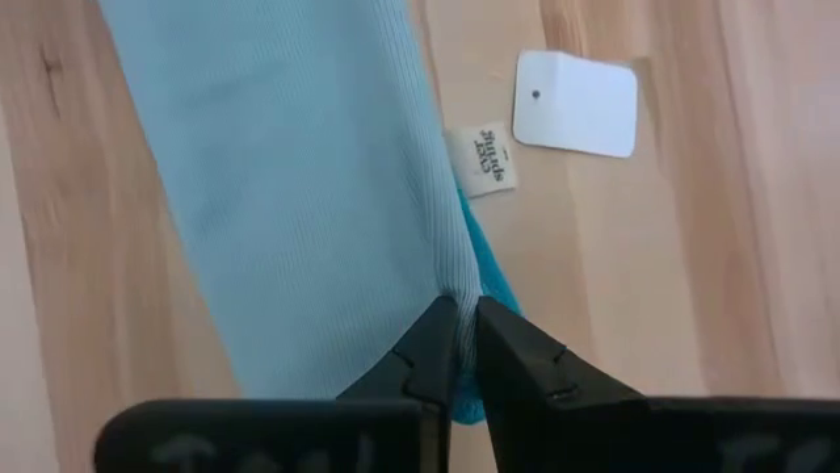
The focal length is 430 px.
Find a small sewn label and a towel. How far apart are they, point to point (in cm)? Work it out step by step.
Small sewn label: pixel (477, 143), depth ≈ 15.0 cm
Towel: pixel (278, 86), depth ≈ 13.1 cm
Gap in the image plane ≈ 6.5 cm
Depth gap = 15.0 - 13.1 = 1.9 cm
Distance = √(gap in the image plane² + depth gap²) = √(6.5² + 1.9²) = 6.8 cm
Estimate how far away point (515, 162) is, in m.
0.15
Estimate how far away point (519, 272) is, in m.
0.15
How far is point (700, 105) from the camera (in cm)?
16.8
